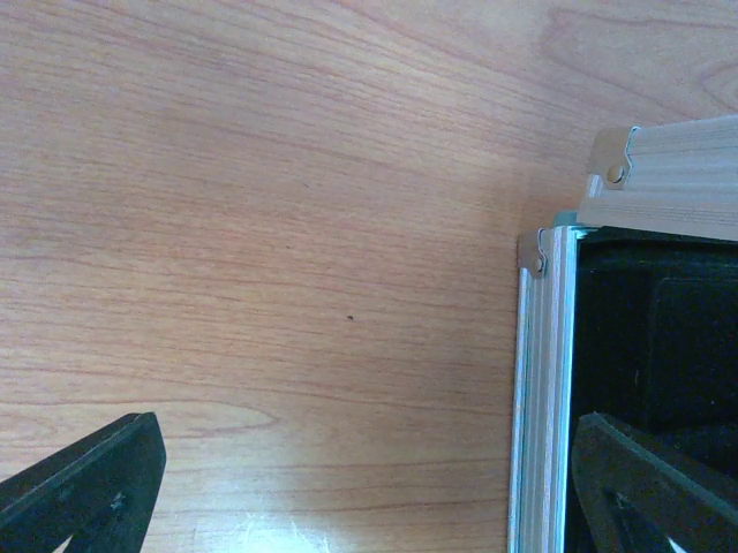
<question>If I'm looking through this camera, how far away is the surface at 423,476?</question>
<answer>18.7 centimeters</answer>
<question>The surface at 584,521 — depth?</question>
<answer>16.9 centimeters</answer>
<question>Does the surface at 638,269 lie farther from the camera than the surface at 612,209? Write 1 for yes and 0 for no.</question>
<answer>1</answer>
